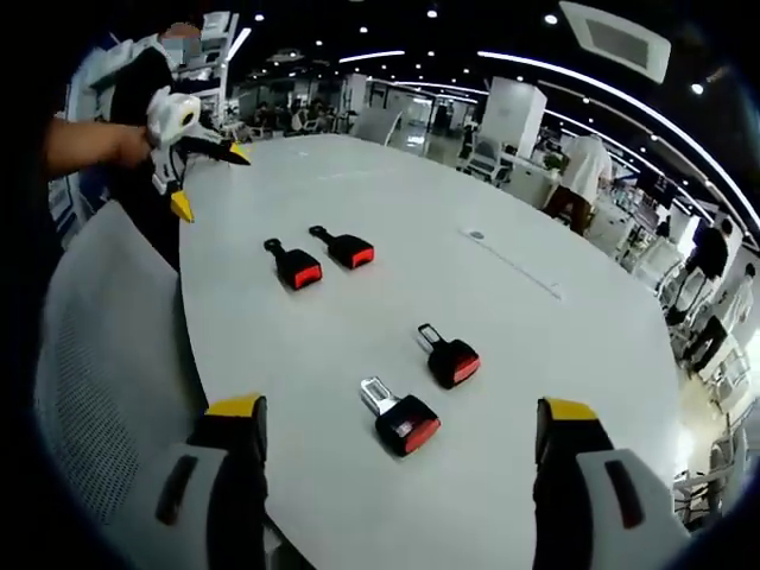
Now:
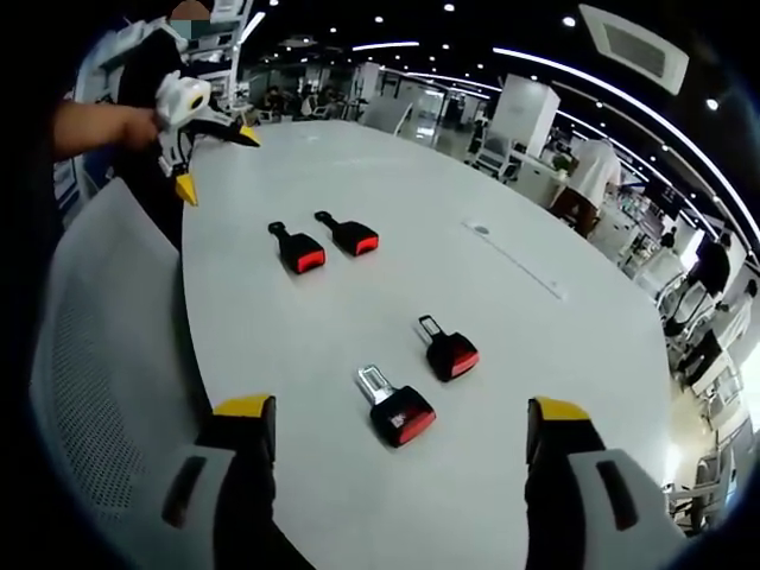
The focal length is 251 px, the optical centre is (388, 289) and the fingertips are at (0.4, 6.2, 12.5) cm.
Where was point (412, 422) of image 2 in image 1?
[417, 430]
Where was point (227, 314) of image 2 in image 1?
[227, 333]
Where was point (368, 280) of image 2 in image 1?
[366, 293]
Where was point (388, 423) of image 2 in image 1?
[392, 433]
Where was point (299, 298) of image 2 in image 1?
[298, 314]
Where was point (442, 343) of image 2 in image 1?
[442, 351]
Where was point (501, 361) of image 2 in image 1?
[503, 365]
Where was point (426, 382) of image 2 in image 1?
[429, 390]
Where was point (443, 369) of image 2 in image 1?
[445, 376]
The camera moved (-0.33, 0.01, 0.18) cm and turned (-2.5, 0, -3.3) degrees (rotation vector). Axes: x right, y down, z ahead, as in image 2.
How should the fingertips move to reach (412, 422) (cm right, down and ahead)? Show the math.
Same point in image 1: (417, 430)
Lens distortion: too large to triangulate
Depth by eye ≈ 20.1 cm
Right of the camera ≈ 2.1 cm
Down from the camera ≈ 11.9 cm
From the fingertips = (right, down, depth) − fingertips = (2.1, 11.9, 20.1) − (0.4, 6.2, 12.5) = (1.7, 5.7, 7.6) cm
Is that point where the fingertips would close? no
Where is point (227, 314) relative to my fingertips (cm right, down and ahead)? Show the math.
Same point in image 1: (227, 333)
Lens distortion: too large to triangulate
Depth by eye ≈ 27.1 cm
Right of the camera ≈ -20.6 cm
Down from the camera ≈ 3.2 cm
From the fingertips = (right, down, depth) − fingertips = (-20.6, 3.2, 27.1) − (0.4, 6.2, 12.5) = (-21.0, -3.0, 14.6) cm
Is that point where the fingertips would close? no
